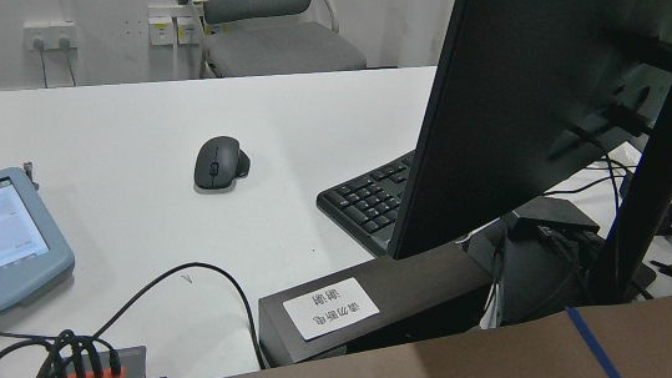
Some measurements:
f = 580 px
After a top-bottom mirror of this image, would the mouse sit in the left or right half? left
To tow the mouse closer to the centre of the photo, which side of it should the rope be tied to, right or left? right
